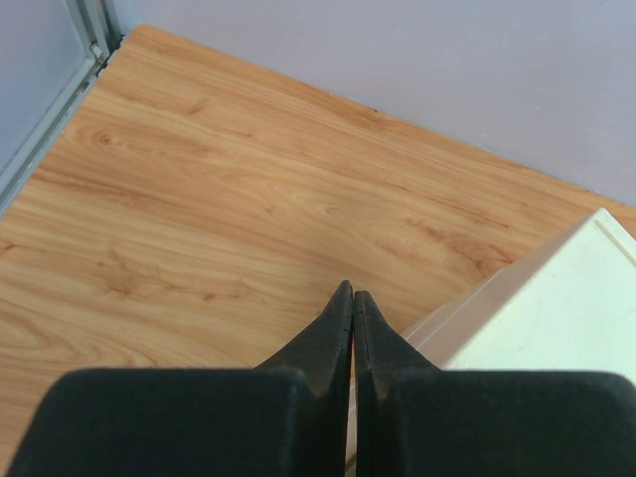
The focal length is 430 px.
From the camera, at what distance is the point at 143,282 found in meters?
0.371

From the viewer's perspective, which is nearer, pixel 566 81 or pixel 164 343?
pixel 164 343

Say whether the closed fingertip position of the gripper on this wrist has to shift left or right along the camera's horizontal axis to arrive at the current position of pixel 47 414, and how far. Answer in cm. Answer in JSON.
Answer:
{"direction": "left", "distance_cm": 3.4}

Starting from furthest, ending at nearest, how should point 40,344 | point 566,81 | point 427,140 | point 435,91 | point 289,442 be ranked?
point 427,140 → point 435,91 → point 566,81 → point 40,344 → point 289,442

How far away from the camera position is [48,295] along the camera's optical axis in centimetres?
35.4

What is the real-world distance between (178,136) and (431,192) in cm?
26.7

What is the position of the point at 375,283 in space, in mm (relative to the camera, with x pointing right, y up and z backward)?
(55, -43, -407)

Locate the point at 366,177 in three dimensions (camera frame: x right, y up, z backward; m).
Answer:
(0.052, 0.065, -0.455)

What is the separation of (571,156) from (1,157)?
0.591 m

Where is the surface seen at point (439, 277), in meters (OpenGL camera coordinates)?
(0.123, -0.039, -0.422)

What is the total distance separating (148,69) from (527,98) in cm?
39.2

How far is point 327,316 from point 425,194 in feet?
1.221

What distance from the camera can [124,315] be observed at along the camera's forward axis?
0.357 metres

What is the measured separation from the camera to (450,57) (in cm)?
41.1

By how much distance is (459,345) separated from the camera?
144mm

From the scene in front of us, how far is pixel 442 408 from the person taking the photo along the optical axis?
0.032 m

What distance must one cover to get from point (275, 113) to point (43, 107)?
23.4 cm

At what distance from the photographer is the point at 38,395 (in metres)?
0.325

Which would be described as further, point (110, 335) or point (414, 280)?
point (414, 280)

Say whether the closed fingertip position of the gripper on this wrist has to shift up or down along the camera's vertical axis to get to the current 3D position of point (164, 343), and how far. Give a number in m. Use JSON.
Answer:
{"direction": "down", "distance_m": 0.064}

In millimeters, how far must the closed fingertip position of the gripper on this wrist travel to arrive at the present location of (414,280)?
280

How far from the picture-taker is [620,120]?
414 millimetres

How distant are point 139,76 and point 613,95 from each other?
474 mm

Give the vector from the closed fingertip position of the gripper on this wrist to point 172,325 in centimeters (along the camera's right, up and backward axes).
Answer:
(-13.1, -5.1, -21.2)

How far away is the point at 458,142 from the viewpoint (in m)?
0.499

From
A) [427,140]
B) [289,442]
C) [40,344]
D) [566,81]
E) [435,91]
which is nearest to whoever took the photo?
[289,442]

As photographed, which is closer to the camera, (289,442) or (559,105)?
(289,442)
